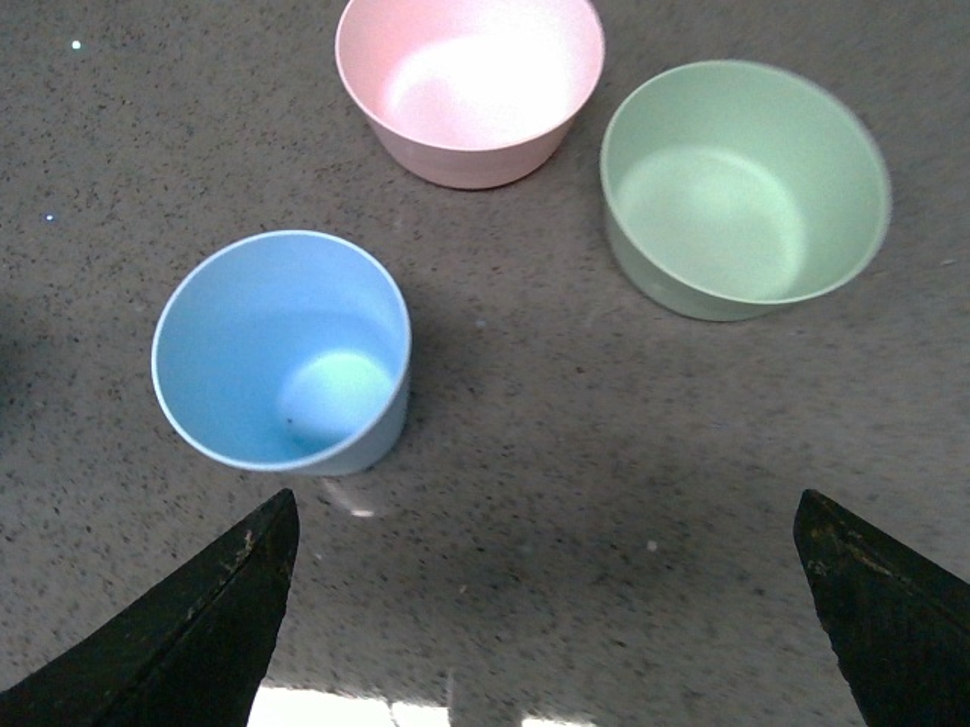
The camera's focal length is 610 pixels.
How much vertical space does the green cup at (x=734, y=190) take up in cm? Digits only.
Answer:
4.7
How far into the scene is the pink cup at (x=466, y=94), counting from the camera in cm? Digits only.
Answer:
31.4
